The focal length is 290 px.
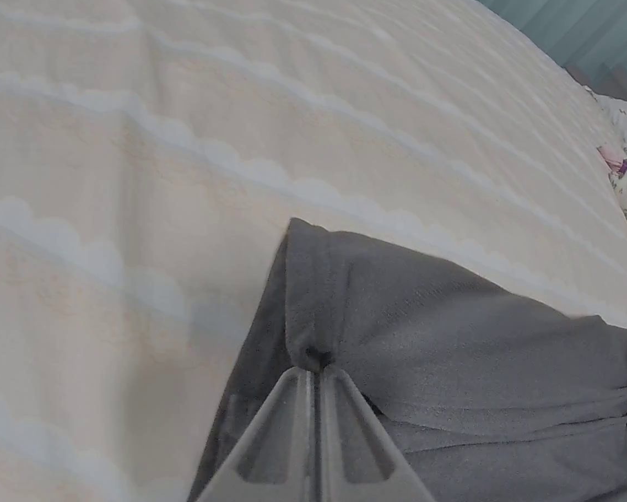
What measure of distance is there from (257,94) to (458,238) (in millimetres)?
157

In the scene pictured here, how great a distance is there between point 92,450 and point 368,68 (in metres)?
0.296

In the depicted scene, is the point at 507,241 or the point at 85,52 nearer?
the point at 85,52

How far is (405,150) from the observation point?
18.6 centimetres

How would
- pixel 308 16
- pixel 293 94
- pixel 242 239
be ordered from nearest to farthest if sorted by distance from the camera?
1. pixel 242 239
2. pixel 293 94
3. pixel 308 16

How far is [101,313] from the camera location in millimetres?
92

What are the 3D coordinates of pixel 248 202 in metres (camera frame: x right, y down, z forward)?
(-0.031, -0.023, 0.135)

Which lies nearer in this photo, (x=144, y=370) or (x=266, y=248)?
(x=144, y=370)

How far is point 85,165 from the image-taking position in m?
0.110

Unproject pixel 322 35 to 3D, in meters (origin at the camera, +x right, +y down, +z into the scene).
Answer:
(0.008, -0.190, 0.212)

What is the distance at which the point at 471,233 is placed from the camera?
18.1cm

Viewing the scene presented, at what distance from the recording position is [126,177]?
11.6 cm

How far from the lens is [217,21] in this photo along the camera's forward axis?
0.172m

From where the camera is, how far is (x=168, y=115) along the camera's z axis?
0.133m

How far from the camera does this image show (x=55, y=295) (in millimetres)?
87

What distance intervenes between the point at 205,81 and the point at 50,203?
0.108 metres

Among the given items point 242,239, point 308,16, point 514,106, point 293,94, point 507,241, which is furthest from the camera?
point 514,106

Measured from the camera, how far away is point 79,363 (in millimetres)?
83

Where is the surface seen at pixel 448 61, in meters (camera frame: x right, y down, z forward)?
(0.173, -0.237, 0.295)

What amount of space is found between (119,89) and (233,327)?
0.480 ft

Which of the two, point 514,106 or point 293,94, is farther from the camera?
point 514,106

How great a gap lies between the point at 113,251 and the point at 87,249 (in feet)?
0.036

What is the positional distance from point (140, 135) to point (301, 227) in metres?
0.096
